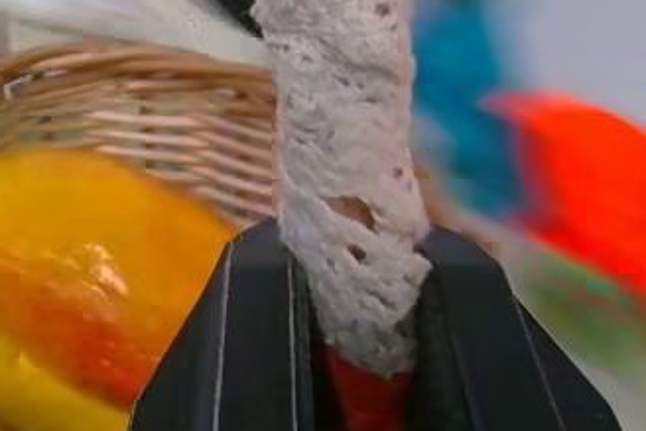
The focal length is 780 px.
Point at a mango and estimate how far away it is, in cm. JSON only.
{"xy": [71, 248], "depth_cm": 18.9}
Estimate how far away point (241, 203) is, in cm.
27.1
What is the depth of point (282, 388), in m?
0.06
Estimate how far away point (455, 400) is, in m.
0.06
